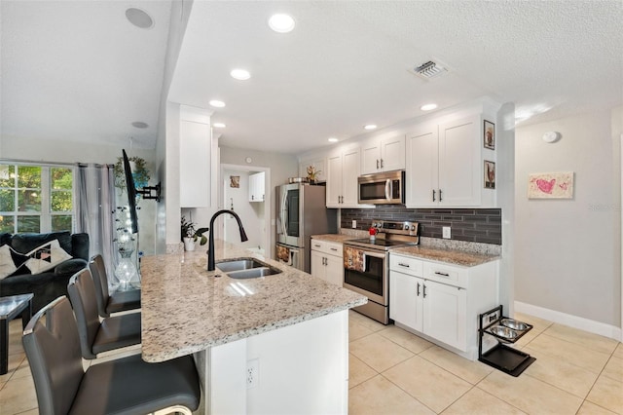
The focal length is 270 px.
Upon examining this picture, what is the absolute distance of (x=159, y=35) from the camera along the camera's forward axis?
87.4 inches

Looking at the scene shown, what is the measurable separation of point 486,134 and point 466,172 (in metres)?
0.40

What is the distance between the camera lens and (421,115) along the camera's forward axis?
9.75 ft

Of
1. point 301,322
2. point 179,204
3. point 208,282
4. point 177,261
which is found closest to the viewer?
point 301,322

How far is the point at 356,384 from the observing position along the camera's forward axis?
2059mm

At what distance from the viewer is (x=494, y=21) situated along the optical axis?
1453 mm

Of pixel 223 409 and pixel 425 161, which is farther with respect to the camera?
pixel 425 161

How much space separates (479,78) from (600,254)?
2380mm

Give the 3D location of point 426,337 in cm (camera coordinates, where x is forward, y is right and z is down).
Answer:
(275, 117, 132)

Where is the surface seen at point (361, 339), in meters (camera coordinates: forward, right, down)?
(2.75, 0.51, 1.34)

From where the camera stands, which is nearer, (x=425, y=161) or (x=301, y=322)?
(x=301, y=322)

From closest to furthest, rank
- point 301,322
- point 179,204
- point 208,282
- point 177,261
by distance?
point 301,322, point 208,282, point 177,261, point 179,204

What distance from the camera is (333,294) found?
138 cm

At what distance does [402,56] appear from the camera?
1.80m

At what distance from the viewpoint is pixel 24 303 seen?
2518 millimetres

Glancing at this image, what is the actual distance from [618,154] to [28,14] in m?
5.14

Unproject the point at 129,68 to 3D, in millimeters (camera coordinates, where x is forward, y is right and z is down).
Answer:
(2594, -1744, -1333)

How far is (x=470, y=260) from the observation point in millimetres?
2471

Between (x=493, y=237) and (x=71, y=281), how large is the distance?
3380 millimetres

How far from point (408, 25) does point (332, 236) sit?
323cm

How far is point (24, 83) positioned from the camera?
2.66 m

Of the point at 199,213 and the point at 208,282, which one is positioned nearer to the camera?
the point at 208,282

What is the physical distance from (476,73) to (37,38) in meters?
3.37
